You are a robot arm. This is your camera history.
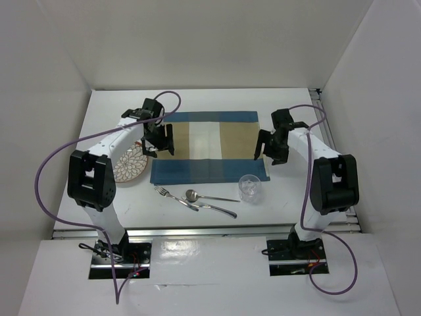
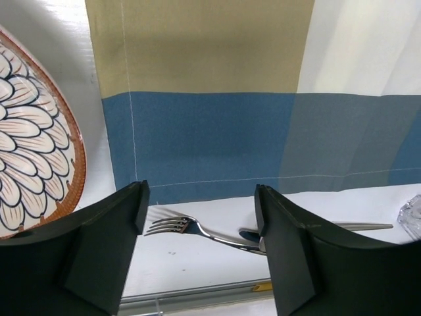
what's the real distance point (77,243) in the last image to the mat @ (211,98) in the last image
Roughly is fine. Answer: 153 mm
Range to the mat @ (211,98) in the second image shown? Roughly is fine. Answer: 206 mm
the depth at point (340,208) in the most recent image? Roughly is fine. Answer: 318 mm
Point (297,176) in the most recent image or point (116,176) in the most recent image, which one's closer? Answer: Point (116,176) in the most recent image
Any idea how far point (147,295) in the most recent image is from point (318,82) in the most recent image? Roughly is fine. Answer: 336 mm
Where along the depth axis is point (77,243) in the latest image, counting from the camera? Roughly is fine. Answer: 80 mm
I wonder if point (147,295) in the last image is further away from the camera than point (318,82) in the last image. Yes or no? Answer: Yes
